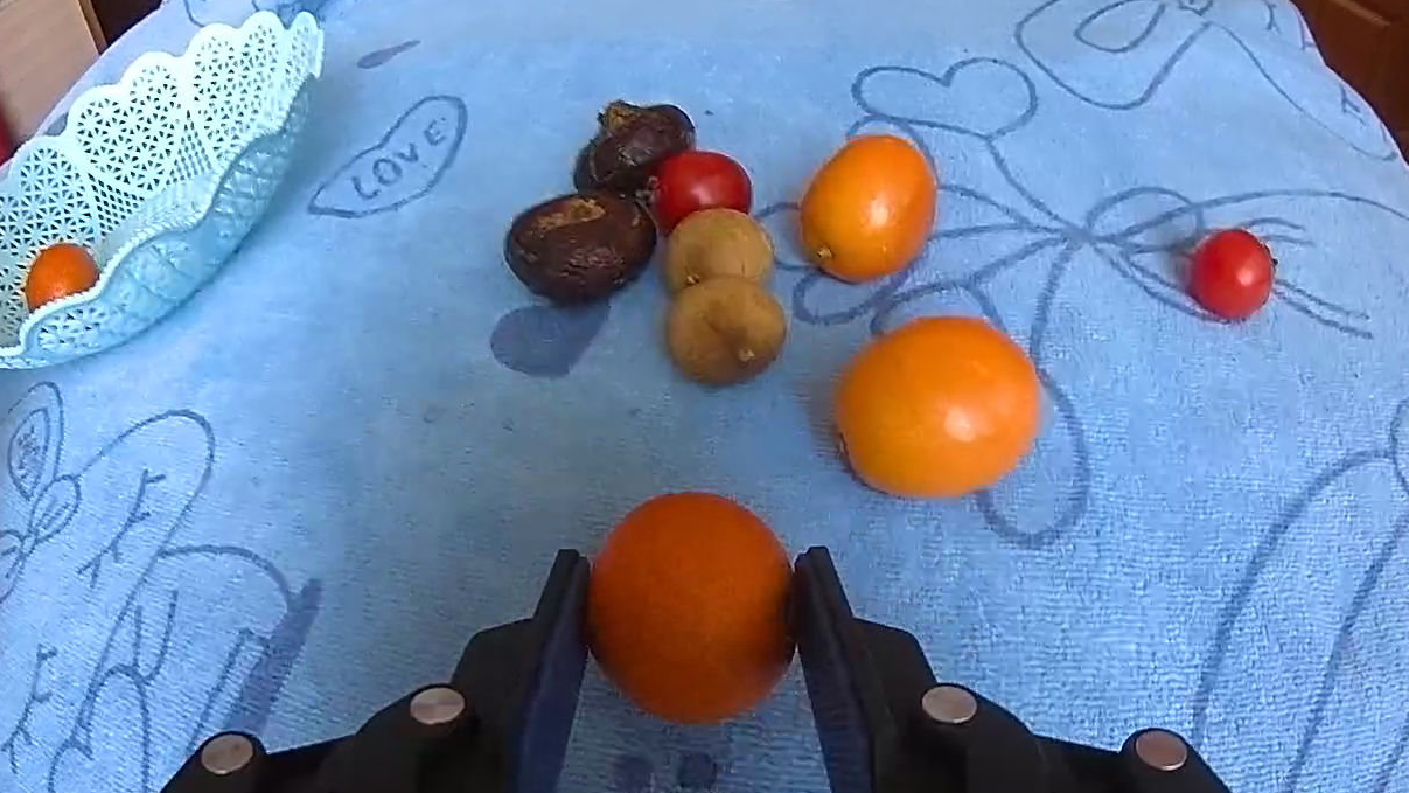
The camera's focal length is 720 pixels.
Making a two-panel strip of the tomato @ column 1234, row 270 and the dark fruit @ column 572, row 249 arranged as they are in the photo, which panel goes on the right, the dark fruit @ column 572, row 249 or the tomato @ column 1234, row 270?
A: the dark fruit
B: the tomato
B: the tomato
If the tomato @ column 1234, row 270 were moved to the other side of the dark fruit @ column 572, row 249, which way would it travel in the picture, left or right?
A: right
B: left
B: left
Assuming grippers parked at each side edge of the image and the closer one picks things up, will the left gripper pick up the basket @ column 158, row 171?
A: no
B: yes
B: yes
